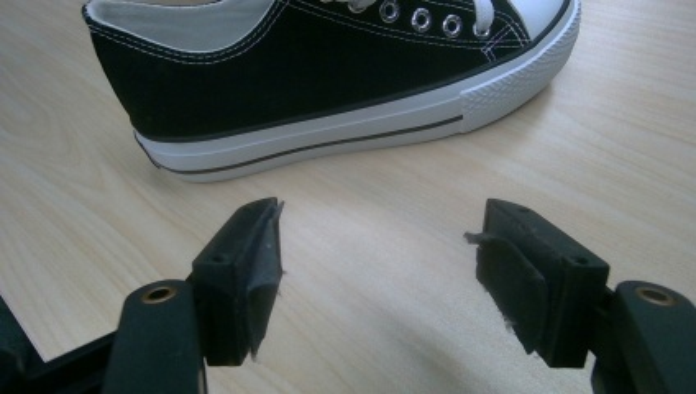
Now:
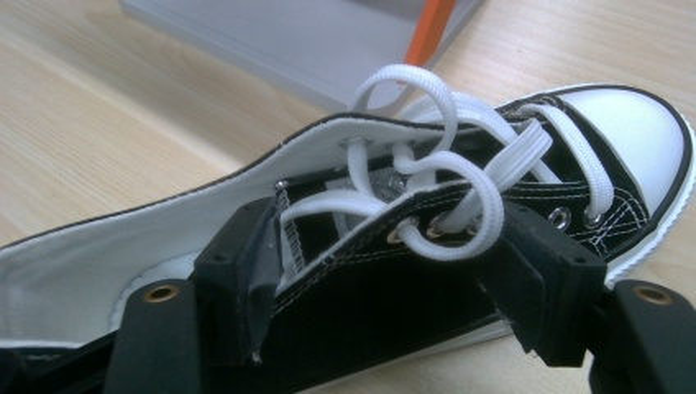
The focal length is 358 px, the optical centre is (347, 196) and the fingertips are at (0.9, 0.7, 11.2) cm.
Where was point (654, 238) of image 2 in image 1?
[535, 55]
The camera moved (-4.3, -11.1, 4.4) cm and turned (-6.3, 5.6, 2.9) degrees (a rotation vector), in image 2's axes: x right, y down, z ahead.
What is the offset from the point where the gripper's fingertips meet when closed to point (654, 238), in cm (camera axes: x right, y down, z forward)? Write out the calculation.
Match in image 1: (535, 55)
Lens distortion: small
Without the rotation = (535, 55) rotated by (6.3, -5.6, -2.9) degrees = (492, 6)
Parallax in y = 6 − 238 = -232 px
Pixels from centre = 6 − 196 = -190 px
Depth = (focal length × move down − pixels from centre × move ahead) / parallax = (358 × (-11.1) − (-190) × 4.4) / (-232) = (-3973.8 − (-836)) / (-232) = -3137.8 / (-232) = 13.5 cm
Right of the camera = (x − centre x) × depth / focal length = (654 − 347) × 13.5 / 358 = 11.6 cm
Down from the camera = (y − centre y) × depth / focal length = (238 − 196) × 13.5 / 358 = 1.6 cm
From the fingertips = (right, down, depth) − fingertips = (11.6, 1.6, 13.5) − (0.9, 0.7, 11.2) = (10.7, 0.9, 2.3) cm
Between the fingers? no
